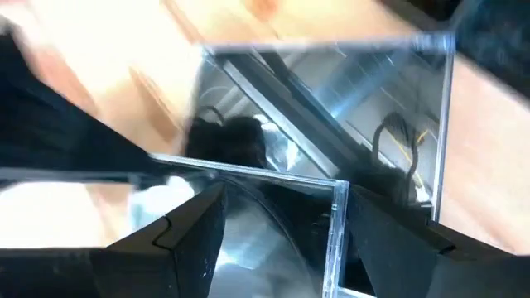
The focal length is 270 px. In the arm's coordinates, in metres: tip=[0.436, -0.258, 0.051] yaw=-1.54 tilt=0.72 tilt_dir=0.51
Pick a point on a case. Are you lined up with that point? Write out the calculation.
Case: pixel (332, 206)
Spot straight below the gripper: (304, 202)
Offset right in the picture ≈ 0.013 m
Offset up in the picture ≈ -0.002 m
Picture right, in the arm's axes = (cos(yaw), sin(yaw)) = (cos(-1.54), sin(-1.54)) = (0.031, -1.000)
Picture up, in the arm's axes = (-sin(yaw), cos(yaw)) = (1.000, 0.031)
Move = offset right * picture right + offset up * picture up = 0.013 * (0.031, -1.000) + (-0.002) * (1.000, 0.031) = (-0.002, -0.013) m
New position = tip + move = (0.436, -0.258) + (-0.002, -0.013) = (0.434, -0.271) m
Distance to move = sqrt((-0.002)^2 + (-0.013)^2) = 0.013 m
Lined up (within 0.02 m)? 0.013 < 0.02, so yes
